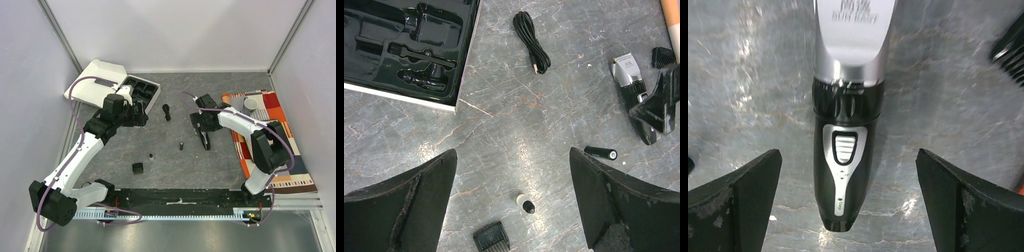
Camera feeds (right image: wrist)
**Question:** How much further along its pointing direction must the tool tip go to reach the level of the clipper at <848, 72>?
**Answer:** 0.019m

